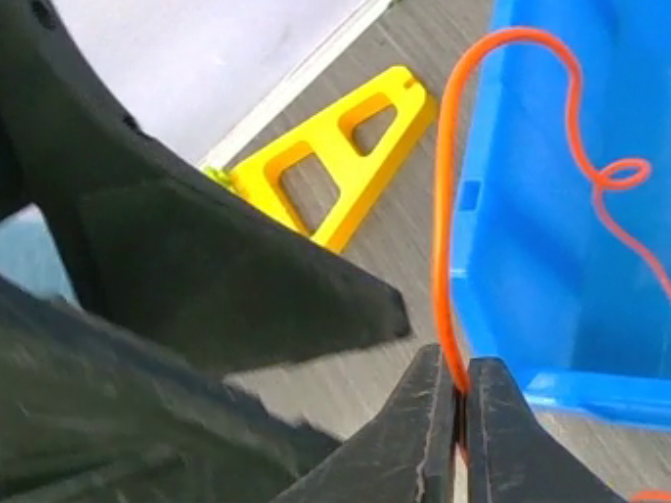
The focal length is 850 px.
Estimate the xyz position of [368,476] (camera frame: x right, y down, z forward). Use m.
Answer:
(0.004, 0.023, 0.088)

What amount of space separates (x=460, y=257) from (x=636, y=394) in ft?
0.280

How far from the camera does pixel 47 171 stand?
20.5 centimetres

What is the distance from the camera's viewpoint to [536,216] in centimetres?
34.3

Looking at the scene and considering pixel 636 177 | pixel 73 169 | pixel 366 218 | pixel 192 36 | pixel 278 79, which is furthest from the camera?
pixel 278 79

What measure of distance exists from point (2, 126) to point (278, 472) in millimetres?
113

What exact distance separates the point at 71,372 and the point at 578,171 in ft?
0.959

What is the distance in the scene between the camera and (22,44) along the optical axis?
196 millimetres

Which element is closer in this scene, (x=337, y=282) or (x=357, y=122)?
(x=337, y=282)

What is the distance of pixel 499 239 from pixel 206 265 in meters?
0.145

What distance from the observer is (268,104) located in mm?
602

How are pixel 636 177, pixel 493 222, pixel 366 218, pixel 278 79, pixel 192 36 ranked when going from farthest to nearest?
pixel 278 79, pixel 192 36, pixel 366 218, pixel 636 177, pixel 493 222

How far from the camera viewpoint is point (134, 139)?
203mm

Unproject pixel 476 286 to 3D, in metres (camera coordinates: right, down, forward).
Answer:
(0.052, 0.013, 0.304)

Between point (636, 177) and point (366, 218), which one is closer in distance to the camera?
point (636, 177)

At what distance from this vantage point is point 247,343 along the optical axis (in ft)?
0.698

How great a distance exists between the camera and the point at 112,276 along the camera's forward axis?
21.2 centimetres

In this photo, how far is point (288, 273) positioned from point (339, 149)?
0.284 metres

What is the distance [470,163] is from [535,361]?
0.091 meters

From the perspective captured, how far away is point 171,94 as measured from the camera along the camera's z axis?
58.7 cm

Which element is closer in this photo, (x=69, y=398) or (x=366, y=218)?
(x=69, y=398)

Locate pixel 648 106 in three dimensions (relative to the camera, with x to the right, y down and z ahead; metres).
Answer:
(0.152, -0.071, 0.395)

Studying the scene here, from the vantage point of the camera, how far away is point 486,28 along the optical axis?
471 mm
